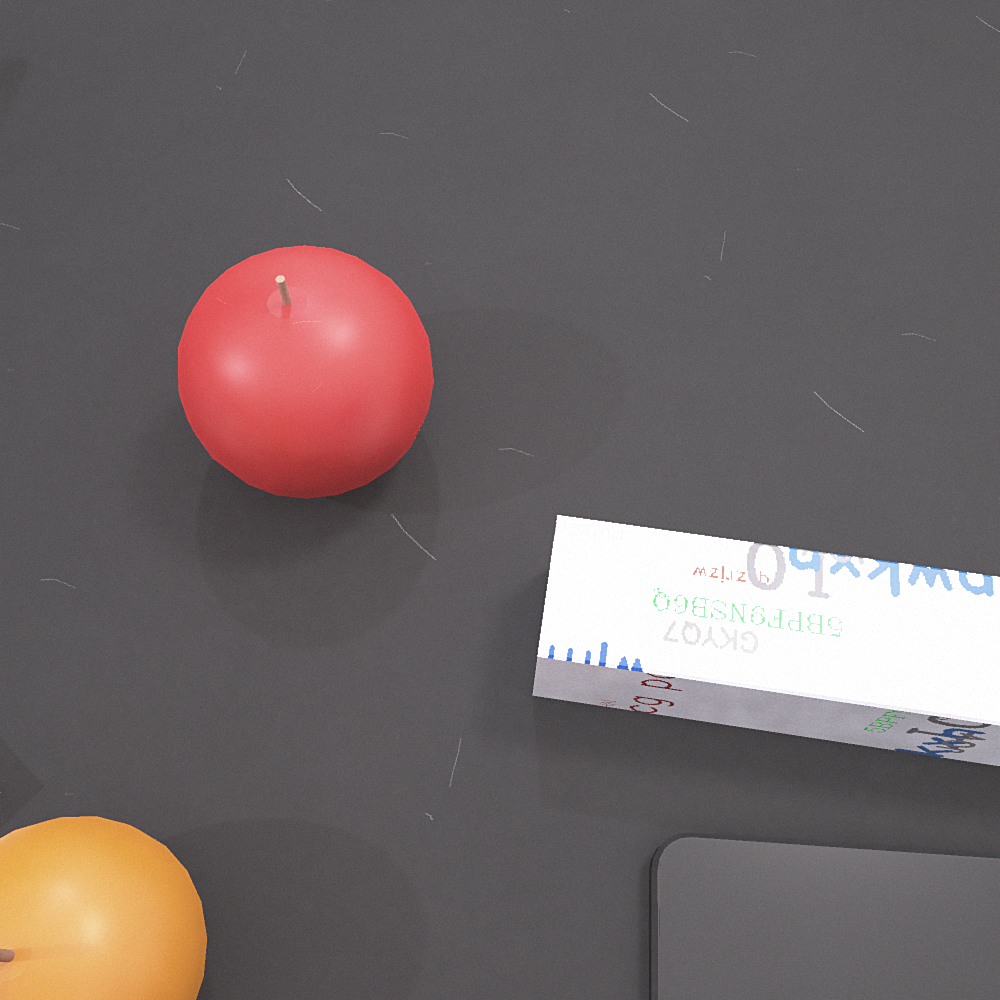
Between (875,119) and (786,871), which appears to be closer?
(786,871)

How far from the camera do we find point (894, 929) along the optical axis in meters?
0.268

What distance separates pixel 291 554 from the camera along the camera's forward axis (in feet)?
1.063

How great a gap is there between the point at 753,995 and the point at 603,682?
88mm

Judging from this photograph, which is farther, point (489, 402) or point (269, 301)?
point (489, 402)

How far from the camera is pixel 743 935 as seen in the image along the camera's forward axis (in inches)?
10.51

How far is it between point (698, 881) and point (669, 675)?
5.8 centimetres

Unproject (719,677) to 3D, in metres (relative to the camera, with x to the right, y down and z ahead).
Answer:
(0.058, 0.047, 0.266)

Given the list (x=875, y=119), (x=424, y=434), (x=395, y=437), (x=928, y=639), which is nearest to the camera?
(x=928, y=639)

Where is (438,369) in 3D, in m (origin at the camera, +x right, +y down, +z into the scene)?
(-0.022, -0.046, 0.356)

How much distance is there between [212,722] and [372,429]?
100 mm

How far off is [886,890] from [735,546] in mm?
101

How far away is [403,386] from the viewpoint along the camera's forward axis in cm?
29.1

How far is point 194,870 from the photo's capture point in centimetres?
28.1

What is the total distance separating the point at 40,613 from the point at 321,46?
26.4cm

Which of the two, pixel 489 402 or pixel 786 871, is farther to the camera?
pixel 489 402

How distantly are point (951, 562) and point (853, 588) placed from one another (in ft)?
0.221

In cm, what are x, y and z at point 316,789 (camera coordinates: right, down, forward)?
(-5.3, 8.4, 29.1)

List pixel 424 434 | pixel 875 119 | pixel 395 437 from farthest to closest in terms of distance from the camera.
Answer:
1. pixel 875 119
2. pixel 424 434
3. pixel 395 437

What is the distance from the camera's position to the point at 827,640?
0.270 metres

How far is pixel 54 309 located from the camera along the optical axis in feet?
1.202

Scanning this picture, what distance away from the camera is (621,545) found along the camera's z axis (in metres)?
0.282

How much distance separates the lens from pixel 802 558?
0.922 ft
